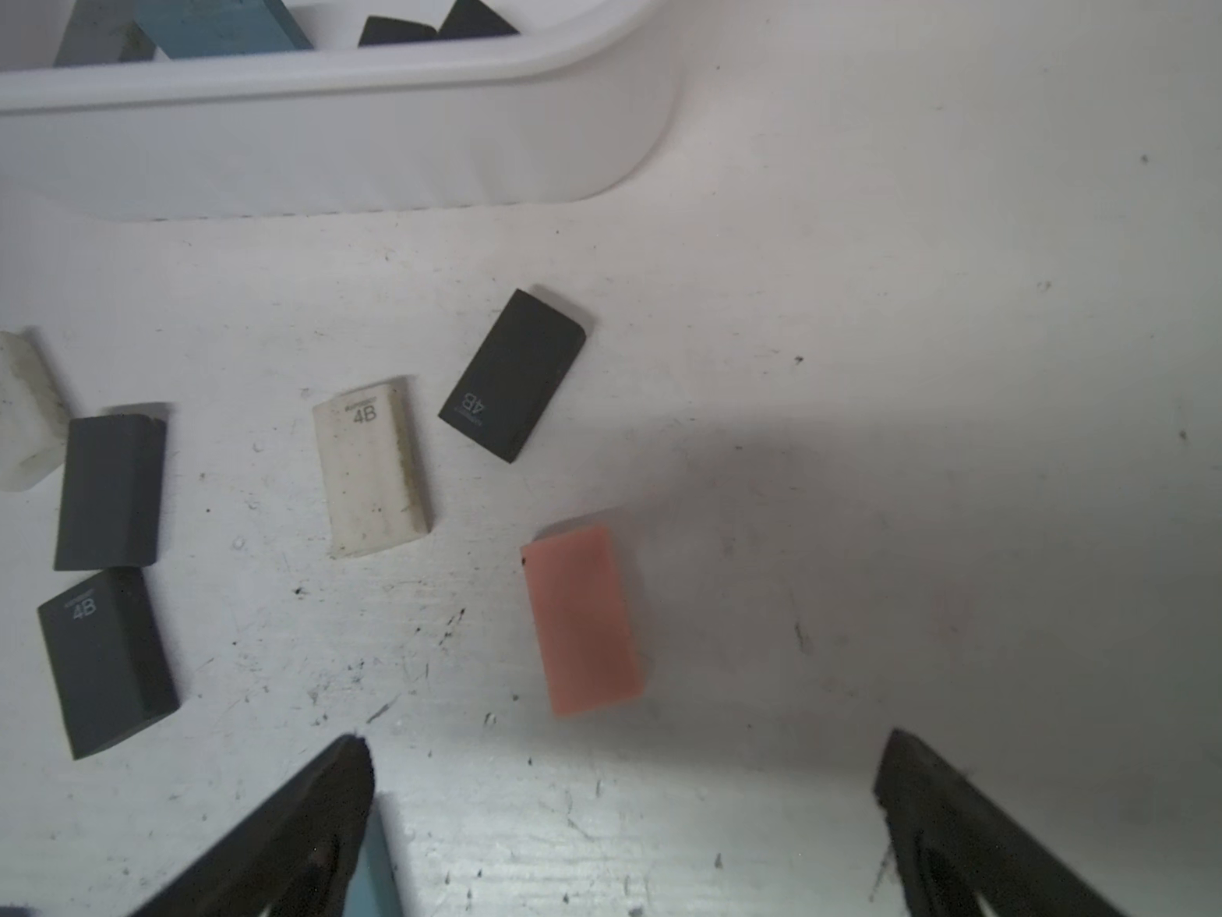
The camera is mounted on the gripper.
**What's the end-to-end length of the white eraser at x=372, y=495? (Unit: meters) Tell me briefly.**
The span of the white eraser at x=372, y=495 along its longest direction is 0.046 meters.

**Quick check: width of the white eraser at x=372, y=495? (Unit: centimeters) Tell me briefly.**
A grasp on the white eraser at x=372, y=495 requires a jaw opening of about 2.6 centimeters.

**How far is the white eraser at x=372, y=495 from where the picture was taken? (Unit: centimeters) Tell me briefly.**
Seen from the camera, the white eraser at x=372, y=495 lies at a depth of 15.5 centimeters.

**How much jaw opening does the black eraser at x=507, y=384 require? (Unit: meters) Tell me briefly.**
Edge to edge, the black eraser at x=507, y=384 spans 0.026 meters.

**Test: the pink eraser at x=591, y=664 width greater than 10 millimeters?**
Yes

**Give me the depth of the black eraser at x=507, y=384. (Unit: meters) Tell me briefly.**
Along the camera's viewing axis, the black eraser at x=507, y=384 is 0.158 meters out.

